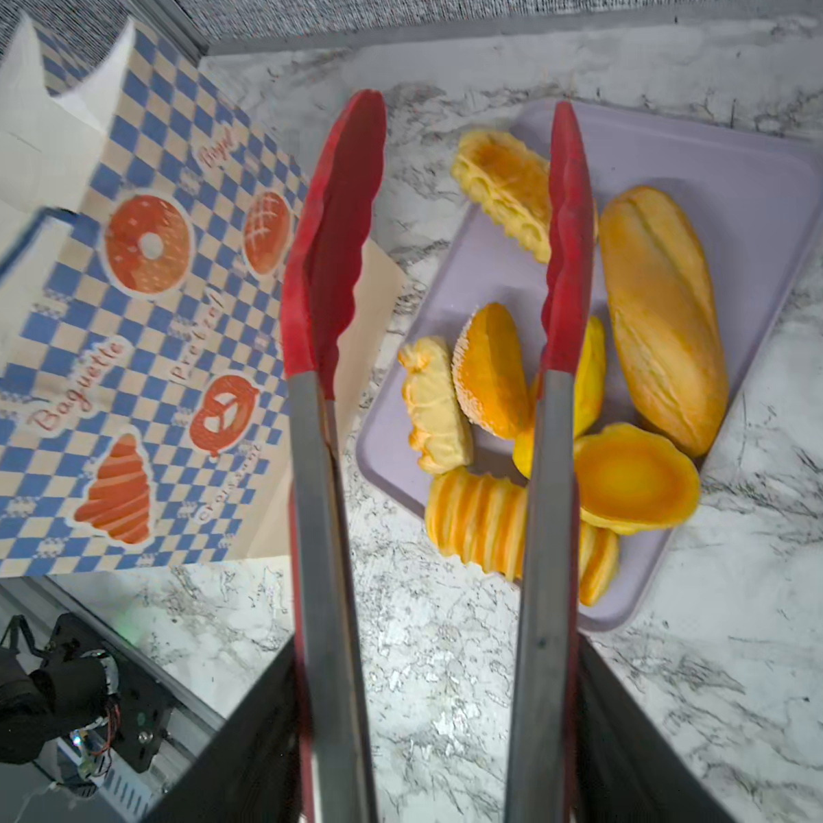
| the lavender tray at pixel 749,184 L-R distance from jaws | 250 mm right |
| wrist image vertical delta from the gripper axis to the lavender tray at pixel 749,184 | 64 mm up |
| the lavender tray at pixel 749,184 forward distance from tips along the gripper's axis | 332 mm |
